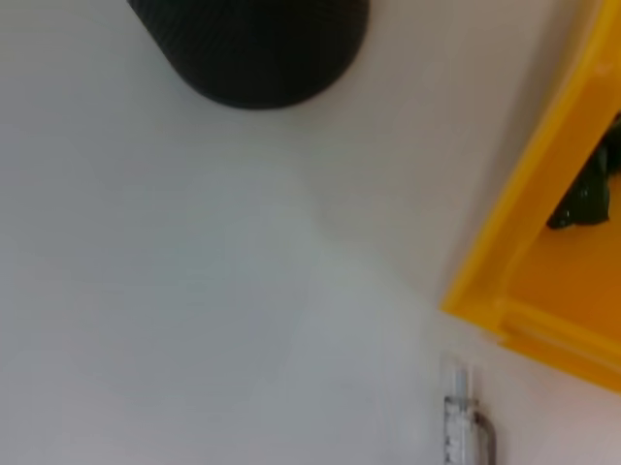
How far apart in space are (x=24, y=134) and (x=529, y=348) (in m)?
0.189

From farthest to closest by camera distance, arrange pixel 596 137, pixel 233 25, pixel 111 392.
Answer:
pixel 111 392, pixel 233 25, pixel 596 137

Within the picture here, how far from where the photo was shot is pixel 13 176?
0.715ft

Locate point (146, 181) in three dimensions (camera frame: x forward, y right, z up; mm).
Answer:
(214, -62, 19)

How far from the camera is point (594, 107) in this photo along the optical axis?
0.091 metres

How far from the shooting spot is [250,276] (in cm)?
20.6

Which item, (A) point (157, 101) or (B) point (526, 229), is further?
(A) point (157, 101)

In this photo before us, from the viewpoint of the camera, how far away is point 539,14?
0.213 m

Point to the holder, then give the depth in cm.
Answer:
[254, 49], 17.4 cm

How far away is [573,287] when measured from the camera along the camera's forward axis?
0.194m

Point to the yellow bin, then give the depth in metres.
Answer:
[553,243], 0.195 metres

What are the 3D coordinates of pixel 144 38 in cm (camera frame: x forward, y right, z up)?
(22.3, -6.5, 7.4)

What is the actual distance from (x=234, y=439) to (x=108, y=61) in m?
0.145

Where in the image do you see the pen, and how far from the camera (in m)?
(465, 426), 0.192 m

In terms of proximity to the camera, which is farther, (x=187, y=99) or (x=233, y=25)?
(x=187, y=99)

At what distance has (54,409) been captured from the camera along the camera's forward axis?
204 millimetres

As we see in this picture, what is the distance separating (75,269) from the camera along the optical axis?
0.211 m

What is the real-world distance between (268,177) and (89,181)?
2.58 inches

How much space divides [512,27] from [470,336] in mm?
112

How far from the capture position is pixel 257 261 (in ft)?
0.678
